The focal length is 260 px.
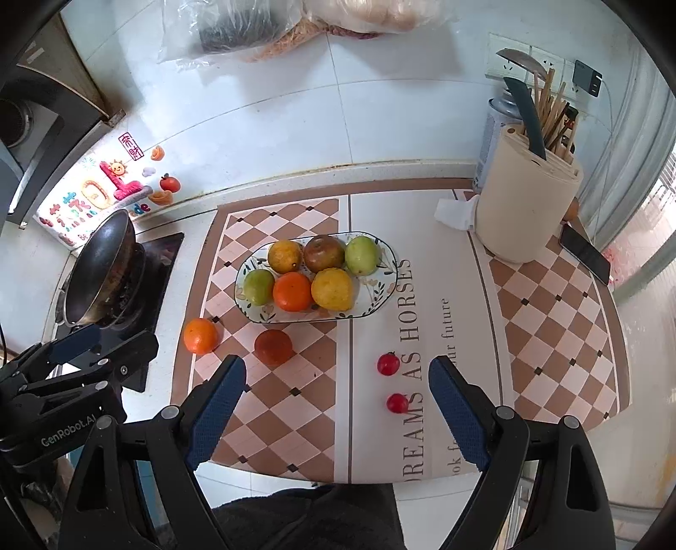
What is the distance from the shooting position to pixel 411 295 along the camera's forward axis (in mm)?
407

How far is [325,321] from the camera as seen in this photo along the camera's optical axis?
1.355 feet

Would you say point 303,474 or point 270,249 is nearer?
point 303,474

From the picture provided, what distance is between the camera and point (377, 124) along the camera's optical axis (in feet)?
1.386

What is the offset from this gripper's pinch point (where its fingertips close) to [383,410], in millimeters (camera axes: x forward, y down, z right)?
(206, 137, 65)

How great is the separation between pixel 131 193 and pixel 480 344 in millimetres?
876

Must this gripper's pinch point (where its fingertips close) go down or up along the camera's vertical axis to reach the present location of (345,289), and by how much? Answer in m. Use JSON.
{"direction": "up", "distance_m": 0.033}

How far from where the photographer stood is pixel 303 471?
30.9 cm

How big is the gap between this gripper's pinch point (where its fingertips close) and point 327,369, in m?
0.263

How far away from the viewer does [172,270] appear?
535 millimetres

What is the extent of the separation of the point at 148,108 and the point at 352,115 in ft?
1.367

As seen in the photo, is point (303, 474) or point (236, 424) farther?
point (236, 424)

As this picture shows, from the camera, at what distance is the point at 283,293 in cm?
38.4

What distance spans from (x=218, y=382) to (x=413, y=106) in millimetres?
503

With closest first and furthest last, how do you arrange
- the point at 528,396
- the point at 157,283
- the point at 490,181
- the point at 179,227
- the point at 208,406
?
the point at 208,406, the point at 528,396, the point at 490,181, the point at 157,283, the point at 179,227

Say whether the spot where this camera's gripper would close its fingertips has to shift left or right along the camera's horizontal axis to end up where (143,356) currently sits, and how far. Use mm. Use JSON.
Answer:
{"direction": "left", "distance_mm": 117}

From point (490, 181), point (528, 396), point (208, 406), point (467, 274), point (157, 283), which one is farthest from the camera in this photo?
point (157, 283)

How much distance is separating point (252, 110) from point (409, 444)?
0.607 metres

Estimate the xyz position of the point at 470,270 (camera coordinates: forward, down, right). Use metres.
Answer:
(0.407, -0.029, 0.231)

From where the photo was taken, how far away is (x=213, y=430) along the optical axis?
0.078 m

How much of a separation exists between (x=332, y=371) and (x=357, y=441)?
111 mm

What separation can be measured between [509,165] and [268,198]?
502 millimetres

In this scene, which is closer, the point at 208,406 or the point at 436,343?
the point at 208,406

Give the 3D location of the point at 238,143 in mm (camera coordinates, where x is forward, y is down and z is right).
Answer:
(451, -295, -201)

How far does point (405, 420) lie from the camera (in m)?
0.323

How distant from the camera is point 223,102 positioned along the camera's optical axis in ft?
1.175

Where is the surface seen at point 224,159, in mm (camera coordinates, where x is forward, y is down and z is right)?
(483, -278, -244)
